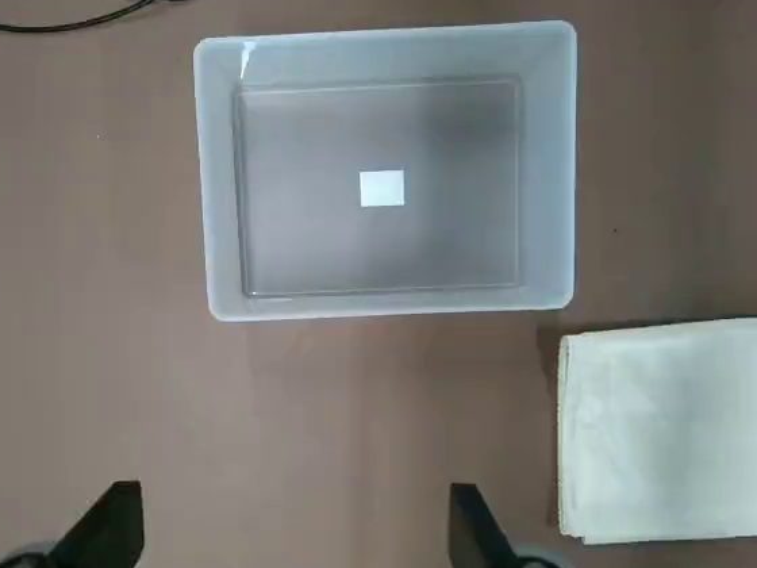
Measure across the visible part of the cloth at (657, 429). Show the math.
Physical size ≈ 23.8 cm
Edge pixels: (657, 327), (657, 538)
Size in the image = 538 - 327 = 211 px
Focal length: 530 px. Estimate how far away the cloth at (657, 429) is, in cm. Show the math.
Depth = focal length × physical size / size in the image = 530 × 23.8 / 211 = 59.8 cm
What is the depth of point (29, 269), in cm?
57.3
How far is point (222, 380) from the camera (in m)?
0.582
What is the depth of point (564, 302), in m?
0.457
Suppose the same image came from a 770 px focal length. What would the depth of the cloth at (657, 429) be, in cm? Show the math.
Depth = focal length × physical size / size in the image = 770 × 23.8 / 211 = 86.9 cm
